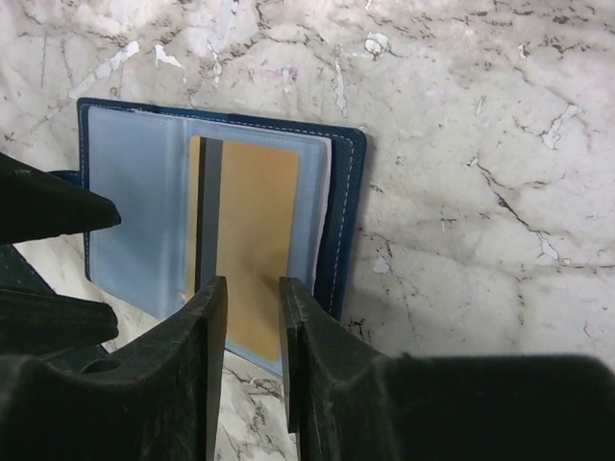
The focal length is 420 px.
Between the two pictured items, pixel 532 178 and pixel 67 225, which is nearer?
pixel 532 178

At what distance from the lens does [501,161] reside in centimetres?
12.6

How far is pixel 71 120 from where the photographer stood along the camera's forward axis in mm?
222

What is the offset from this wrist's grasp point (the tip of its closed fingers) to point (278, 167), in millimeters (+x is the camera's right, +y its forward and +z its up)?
(8, 3, 42)

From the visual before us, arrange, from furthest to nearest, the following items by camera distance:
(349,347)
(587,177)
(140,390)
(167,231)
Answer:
(167,231) → (587,177) → (349,347) → (140,390)

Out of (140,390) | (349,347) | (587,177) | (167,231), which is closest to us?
(140,390)

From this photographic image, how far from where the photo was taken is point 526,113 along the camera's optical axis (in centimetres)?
12.0

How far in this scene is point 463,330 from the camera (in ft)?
0.457

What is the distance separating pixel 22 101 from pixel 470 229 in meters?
0.265

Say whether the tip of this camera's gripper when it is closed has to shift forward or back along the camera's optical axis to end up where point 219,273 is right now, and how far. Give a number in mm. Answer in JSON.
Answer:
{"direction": "forward", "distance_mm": 28}

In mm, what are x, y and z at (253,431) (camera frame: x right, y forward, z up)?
(-26, 196, -96)

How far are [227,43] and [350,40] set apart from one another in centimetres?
5.3

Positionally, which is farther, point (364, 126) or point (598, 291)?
point (364, 126)

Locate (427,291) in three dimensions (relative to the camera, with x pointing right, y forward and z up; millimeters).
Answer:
(40, 143, -20)

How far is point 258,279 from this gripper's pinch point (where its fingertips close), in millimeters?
18

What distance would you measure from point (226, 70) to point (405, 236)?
96 mm

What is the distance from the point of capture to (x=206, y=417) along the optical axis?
89 millimetres

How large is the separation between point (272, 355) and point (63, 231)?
3.86 inches

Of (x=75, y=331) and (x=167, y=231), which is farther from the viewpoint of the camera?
(x=167, y=231)

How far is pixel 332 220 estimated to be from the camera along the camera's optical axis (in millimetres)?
148

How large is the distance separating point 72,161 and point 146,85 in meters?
0.078

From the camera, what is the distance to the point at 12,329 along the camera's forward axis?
0.115m

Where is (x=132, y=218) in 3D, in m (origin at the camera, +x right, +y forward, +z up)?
(-0.085, 0.196, 0.006)

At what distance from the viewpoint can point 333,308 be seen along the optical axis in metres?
0.157

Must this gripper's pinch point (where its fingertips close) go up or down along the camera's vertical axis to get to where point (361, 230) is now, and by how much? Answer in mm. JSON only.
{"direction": "up", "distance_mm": 20}

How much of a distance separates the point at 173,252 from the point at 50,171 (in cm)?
11.8

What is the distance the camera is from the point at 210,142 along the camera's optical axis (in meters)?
0.166
